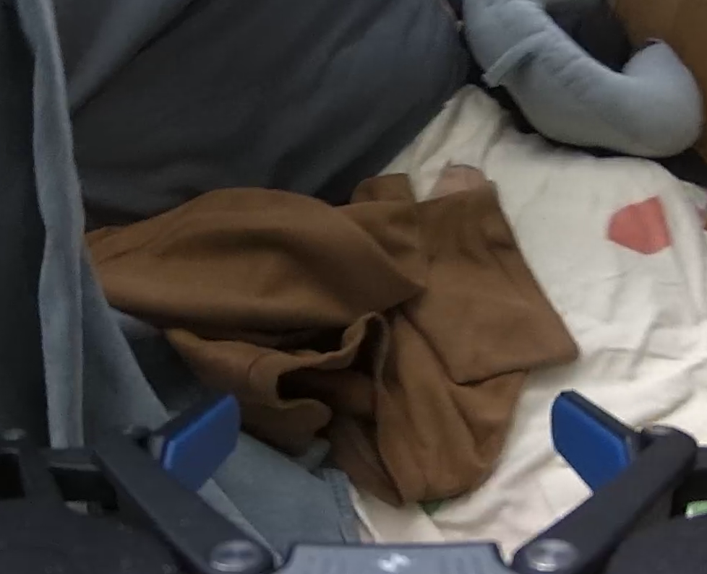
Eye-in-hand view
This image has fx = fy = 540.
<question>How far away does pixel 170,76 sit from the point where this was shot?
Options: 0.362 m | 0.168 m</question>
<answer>0.362 m</answer>
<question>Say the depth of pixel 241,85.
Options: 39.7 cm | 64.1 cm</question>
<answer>39.7 cm</answer>
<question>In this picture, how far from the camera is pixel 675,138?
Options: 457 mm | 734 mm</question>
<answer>457 mm</answer>
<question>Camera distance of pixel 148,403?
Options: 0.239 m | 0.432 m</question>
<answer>0.239 m</answer>
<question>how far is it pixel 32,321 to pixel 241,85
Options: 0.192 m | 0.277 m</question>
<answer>0.277 m</answer>
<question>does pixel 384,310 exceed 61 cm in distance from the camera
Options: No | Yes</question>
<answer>No</answer>
